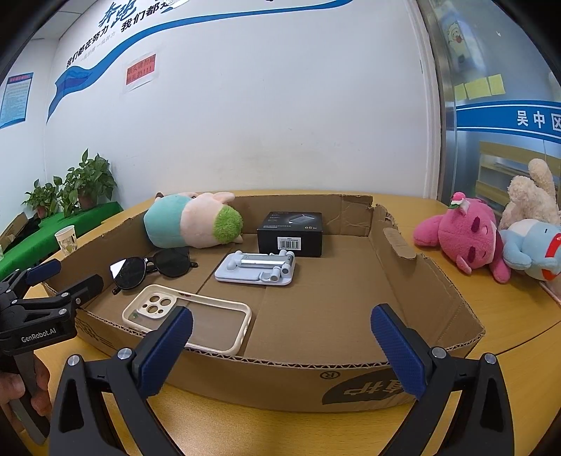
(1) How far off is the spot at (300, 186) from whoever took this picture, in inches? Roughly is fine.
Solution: Approximately 34 in.
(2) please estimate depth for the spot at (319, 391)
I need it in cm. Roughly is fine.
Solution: Estimated at 10 cm.
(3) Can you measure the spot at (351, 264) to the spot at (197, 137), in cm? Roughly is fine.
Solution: About 87 cm, straight-line.
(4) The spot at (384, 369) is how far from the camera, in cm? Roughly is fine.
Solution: About 9 cm.
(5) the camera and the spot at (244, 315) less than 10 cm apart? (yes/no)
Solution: no
